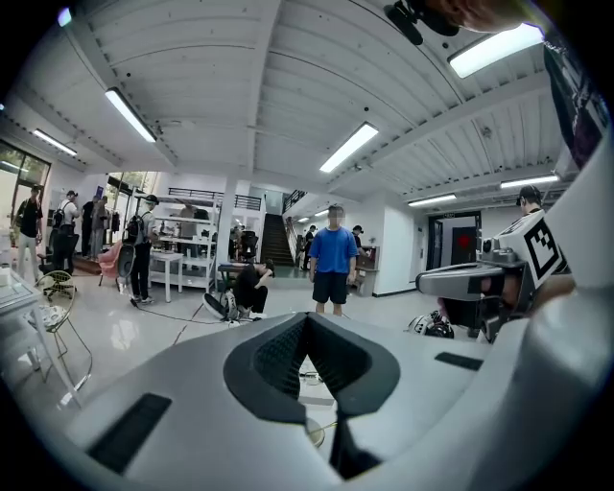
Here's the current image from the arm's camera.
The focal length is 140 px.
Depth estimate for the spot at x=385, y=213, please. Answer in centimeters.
Its depth is about 335.2 centimeters.

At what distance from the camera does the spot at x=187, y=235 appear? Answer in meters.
That's 2.733 meters.

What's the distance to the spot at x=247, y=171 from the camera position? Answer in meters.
Roughly 3.074 meters.

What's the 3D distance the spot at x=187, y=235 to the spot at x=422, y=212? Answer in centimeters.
Close to 681.8 centimeters.

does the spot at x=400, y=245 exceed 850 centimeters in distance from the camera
Nope.

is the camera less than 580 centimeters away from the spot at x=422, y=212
Yep.

